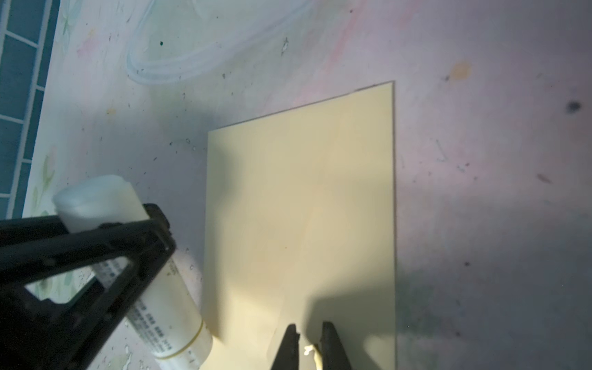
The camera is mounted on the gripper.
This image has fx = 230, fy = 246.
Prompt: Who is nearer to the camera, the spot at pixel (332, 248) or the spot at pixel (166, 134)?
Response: the spot at pixel (332, 248)

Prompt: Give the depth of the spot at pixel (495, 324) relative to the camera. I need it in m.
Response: ~0.066 m

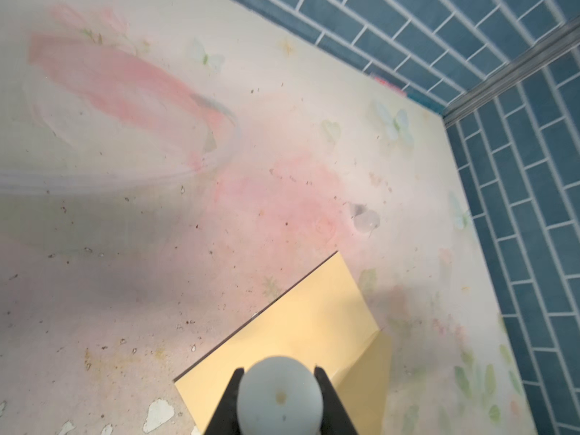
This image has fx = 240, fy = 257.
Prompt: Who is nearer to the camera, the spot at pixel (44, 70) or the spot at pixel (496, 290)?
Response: the spot at pixel (44, 70)

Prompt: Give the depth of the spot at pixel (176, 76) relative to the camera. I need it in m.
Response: ~0.275 m

